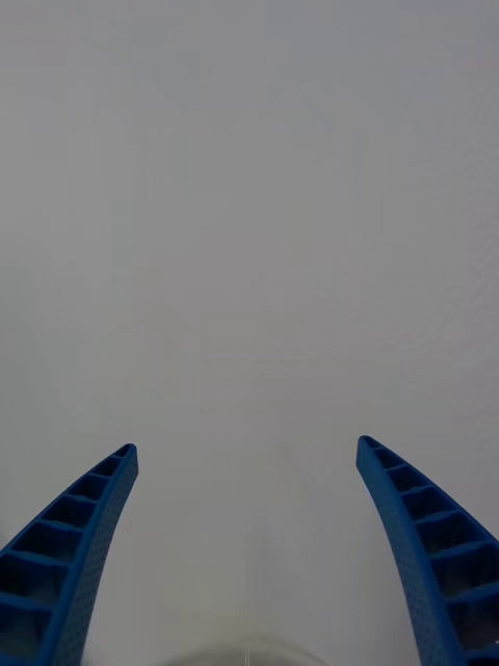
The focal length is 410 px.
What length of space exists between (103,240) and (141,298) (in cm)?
5.3

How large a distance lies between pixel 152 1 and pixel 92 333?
220mm

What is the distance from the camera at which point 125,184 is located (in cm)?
27.3

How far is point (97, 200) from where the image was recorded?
28.5 cm

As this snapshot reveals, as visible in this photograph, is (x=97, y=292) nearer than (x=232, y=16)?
No

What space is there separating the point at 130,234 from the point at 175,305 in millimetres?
58

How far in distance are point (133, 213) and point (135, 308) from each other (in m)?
0.06

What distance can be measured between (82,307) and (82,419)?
0.09 metres

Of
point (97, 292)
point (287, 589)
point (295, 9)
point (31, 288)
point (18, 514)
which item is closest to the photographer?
point (295, 9)

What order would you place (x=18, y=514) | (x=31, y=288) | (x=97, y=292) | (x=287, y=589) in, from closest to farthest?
1. (x=287, y=589)
2. (x=97, y=292)
3. (x=31, y=288)
4. (x=18, y=514)

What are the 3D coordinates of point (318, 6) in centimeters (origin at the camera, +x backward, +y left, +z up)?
(-20.1, -3.7, 16.4)

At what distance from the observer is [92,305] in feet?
1.00

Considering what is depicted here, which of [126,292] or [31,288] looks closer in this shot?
[126,292]

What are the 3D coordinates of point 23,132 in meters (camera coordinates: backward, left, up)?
(-0.321, 0.177, 0.162)

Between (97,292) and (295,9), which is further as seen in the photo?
(97,292)

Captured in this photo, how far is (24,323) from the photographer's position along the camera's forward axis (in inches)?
14.06

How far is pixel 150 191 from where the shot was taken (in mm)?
264

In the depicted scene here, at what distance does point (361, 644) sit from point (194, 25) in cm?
36.3

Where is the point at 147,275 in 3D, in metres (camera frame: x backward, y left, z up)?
(-0.269, 0.065, 0.040)

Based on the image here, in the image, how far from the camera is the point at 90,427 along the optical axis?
0.33 metres

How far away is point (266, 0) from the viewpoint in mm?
213

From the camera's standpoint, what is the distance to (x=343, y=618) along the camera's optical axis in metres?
0.23

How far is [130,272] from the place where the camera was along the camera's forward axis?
0.28 m
